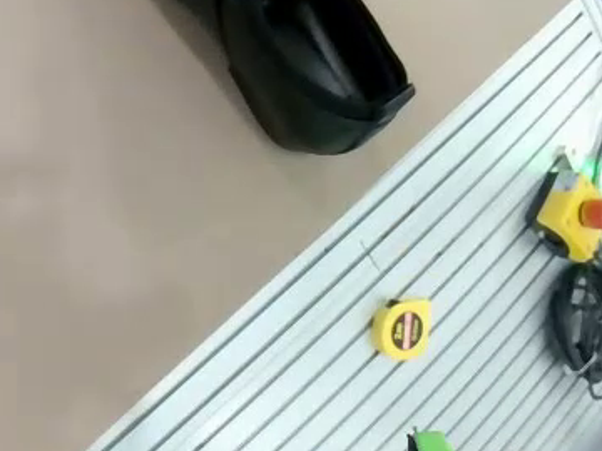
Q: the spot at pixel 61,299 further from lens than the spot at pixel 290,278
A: no
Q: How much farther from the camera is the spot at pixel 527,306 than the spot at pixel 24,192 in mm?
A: 404
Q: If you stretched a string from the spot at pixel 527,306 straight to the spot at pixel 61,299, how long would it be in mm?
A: 580
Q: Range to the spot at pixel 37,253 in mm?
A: 324
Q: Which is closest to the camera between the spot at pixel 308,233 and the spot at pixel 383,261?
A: spot at pixel 308,233
